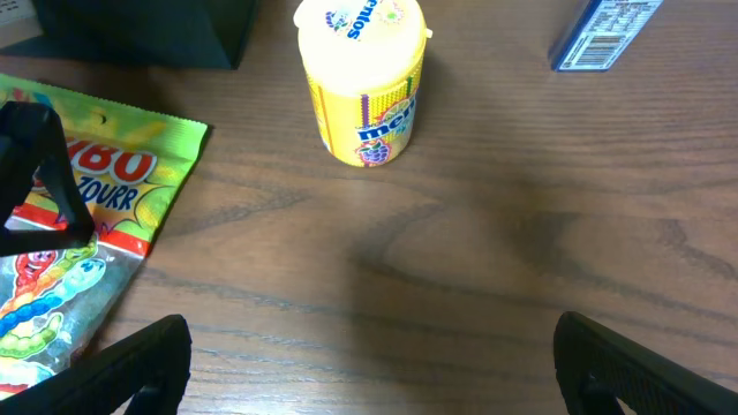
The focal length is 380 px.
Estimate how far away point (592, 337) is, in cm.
8.0
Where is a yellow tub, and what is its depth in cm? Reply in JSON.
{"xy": [363, 81], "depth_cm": 15.6}
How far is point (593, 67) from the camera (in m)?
0.248
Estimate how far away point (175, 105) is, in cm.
25.3
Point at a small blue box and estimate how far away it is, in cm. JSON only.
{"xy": [605, 29], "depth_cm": 21.8}
